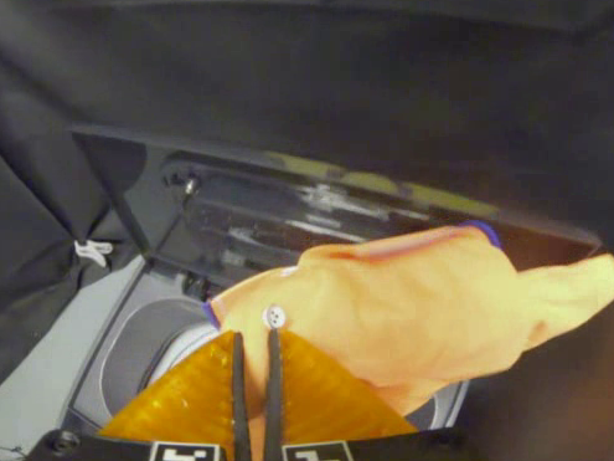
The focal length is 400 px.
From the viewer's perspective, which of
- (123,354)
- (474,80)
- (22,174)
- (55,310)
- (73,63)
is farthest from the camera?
(55,310)

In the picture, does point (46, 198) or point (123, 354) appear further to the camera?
point (46, 198)

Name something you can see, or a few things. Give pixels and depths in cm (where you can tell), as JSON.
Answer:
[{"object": "washing machine", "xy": [151, 319], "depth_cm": 41.4}, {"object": "soft orange cloth garment", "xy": [418, 307]}]

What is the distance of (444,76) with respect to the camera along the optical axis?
1.540 ft

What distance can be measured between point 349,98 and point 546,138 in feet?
1.059

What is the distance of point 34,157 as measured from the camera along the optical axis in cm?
79.5

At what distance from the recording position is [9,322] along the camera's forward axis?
1001 millimetres

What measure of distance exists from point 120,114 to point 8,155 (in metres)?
0.368

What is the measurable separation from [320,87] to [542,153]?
1.248 ft

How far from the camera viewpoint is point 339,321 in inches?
5.54

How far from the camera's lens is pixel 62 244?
3.437 feet

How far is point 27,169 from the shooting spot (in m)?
0.810

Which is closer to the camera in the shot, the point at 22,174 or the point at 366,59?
the point at 366,59

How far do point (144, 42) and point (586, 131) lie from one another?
2.306 ft

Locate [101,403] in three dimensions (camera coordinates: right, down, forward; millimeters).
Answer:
(-207, 221, 346)

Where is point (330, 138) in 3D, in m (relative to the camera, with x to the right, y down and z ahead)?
(0.040, -0.171, 0.642)

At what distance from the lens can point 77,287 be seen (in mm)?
1174

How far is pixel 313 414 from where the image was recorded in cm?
9.5
